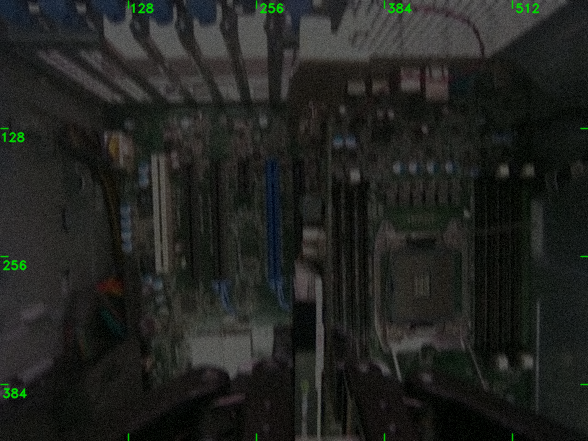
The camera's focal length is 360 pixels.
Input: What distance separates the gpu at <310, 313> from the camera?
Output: About 12.7 centimetres.
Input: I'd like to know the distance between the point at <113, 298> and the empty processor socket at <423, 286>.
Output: About 22.8 centimetres.
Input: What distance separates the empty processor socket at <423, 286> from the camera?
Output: About 28.5 centimetres.
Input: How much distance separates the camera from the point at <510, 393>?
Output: About 29.3 centimetres.
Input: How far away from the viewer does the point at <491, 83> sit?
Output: About 26.7 centimetres.
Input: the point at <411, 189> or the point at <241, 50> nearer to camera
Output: The point at <241, 50>.
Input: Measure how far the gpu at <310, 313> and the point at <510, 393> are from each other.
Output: About 26.2 centimetres.
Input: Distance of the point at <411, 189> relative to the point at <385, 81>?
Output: About 8.3 centimetres.
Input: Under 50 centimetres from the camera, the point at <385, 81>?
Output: Yes.
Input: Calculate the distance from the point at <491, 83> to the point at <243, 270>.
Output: About 23.3 centimetres.
